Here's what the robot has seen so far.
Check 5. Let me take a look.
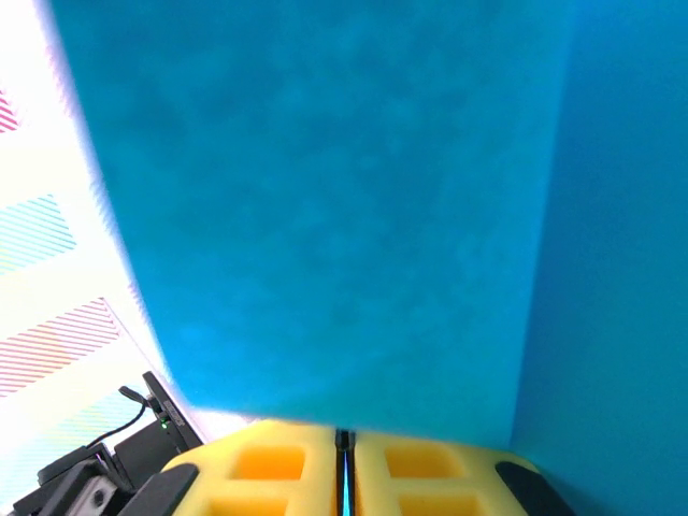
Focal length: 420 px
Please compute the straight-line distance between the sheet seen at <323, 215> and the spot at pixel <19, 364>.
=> 73.6 cm
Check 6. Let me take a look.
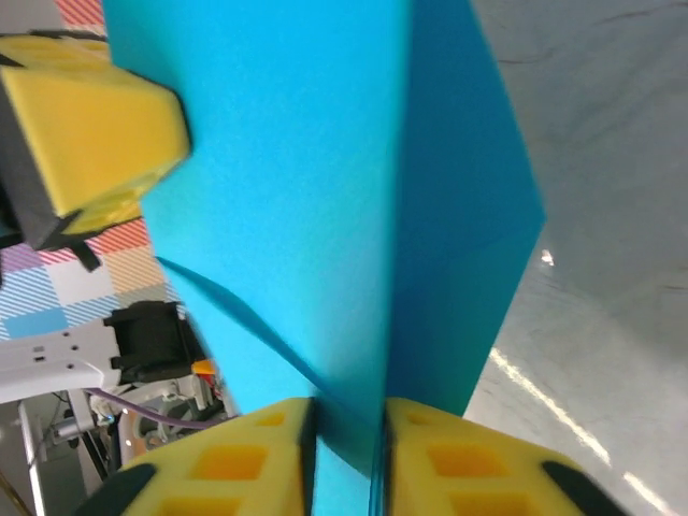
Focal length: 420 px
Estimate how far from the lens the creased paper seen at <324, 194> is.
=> 7.7 cm
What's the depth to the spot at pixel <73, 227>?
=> 12.0 cm
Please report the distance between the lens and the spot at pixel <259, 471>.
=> 6.3 cm
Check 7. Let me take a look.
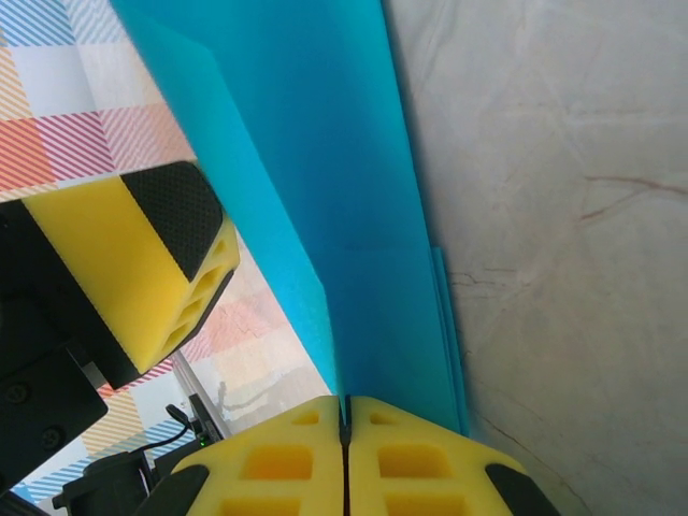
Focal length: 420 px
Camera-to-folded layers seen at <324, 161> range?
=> 7.2 cm
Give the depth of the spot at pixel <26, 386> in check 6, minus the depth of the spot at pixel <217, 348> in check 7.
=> 9.5 cm
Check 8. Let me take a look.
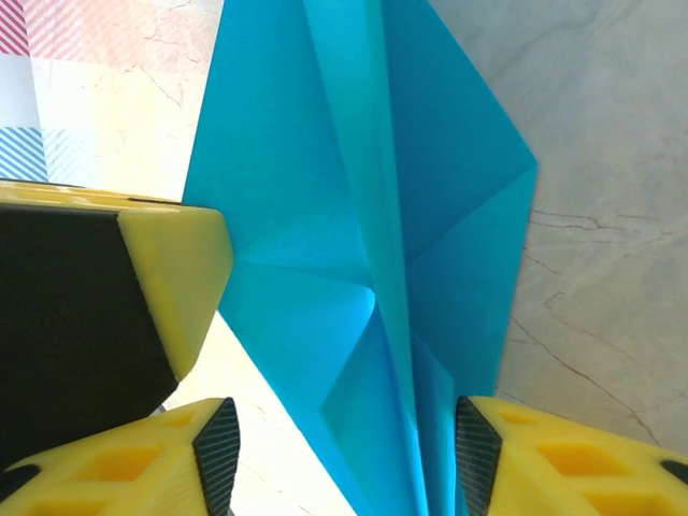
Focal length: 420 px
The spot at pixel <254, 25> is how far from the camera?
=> 10.5 cm
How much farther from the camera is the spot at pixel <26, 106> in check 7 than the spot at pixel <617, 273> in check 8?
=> 47.8 cm
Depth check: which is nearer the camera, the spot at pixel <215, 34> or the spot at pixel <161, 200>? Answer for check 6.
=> The spot at pixel <215, 34>
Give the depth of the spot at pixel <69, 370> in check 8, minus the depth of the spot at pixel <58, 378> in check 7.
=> -5.0 cm
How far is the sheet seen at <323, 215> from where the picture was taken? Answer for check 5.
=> 5.0 cm
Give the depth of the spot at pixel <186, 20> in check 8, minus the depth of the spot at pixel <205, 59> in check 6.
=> 9.4 cm
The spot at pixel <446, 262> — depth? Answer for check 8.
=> 9.8 cm
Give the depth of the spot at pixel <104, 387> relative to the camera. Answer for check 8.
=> 7.3 cm
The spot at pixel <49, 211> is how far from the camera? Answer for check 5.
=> 57.9 cm
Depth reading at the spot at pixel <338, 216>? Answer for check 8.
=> 11.4 cm
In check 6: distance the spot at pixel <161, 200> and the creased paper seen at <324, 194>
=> 6.9 cm
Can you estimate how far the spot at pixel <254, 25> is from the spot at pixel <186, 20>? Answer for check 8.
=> 10.3 cm
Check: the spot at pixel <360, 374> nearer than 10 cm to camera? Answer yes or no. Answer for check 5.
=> Yes
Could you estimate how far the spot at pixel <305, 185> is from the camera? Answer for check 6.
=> 8.0 cm
